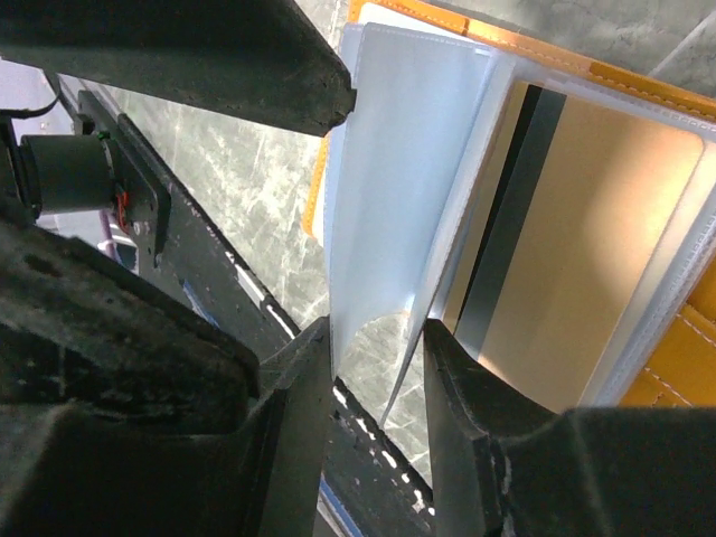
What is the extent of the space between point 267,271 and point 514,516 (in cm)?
24.3

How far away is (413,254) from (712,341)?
8.0cm

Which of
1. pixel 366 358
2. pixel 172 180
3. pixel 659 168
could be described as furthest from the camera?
pixel 172 180

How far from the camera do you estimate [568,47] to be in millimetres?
126

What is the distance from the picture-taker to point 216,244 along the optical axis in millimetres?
321

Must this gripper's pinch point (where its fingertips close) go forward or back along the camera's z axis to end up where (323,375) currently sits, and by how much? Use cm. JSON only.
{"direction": "back", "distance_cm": 3.0}

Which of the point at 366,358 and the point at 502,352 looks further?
the point at 366,358

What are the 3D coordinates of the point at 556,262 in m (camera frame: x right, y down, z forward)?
(0.053, -0.002, 0.126)

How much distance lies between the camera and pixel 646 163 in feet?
0.34

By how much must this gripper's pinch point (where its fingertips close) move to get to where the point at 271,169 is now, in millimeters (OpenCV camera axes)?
(-51, -69, 105)

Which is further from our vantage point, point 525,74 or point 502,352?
point 502,352

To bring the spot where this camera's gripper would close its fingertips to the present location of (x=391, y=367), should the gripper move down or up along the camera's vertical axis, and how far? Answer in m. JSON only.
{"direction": "down", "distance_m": 0.024}

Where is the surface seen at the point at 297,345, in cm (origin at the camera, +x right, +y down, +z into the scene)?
(-1.4, 1.8, 11.8)

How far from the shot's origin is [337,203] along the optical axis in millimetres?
115

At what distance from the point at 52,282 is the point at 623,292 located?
0.11 m

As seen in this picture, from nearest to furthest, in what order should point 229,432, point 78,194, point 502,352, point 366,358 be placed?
point 229,432, point 502,352, point 366,358, point 78,194

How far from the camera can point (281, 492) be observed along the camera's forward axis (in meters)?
0.08

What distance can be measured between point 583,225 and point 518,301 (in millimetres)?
31

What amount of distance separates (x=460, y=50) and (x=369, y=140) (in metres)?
0.04

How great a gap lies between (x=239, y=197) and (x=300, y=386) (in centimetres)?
21.2

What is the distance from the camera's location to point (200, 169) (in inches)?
12.71

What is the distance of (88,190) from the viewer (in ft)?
1.32

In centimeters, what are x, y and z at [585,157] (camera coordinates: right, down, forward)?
(5.6, -2.7, 11.5)

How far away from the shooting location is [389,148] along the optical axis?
0.388 feet

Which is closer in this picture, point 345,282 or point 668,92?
point 668,92

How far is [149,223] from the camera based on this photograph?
38.7 cm

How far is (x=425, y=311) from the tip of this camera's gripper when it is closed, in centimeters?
1.7
